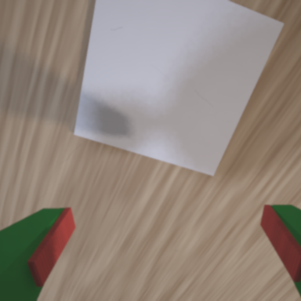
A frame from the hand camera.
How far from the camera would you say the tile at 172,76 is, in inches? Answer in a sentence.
The distance between the lens and the tile at 172,76 is 4 inches.
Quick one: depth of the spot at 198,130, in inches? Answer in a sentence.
The z-distance from the camera to the spot at 198,130 is 5 inches.
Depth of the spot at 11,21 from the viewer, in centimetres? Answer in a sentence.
Measured from the camera, the spot at 11,21 is 11 centimetres away.
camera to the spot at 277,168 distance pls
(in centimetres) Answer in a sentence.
The depth of the spot at 277,168 is 13 centimetres.
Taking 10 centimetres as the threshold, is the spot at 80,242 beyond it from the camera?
yes
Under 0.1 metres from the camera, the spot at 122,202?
no
